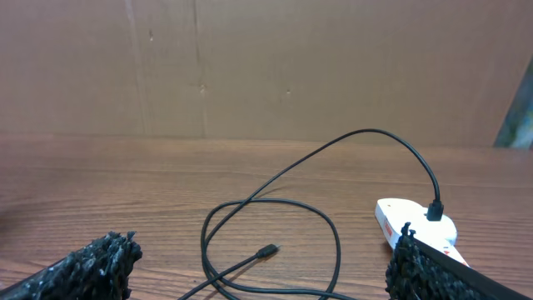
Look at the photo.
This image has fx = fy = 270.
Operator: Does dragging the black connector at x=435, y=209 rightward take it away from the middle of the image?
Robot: Yes
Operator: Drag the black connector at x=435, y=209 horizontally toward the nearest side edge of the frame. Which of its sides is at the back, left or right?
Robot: Left
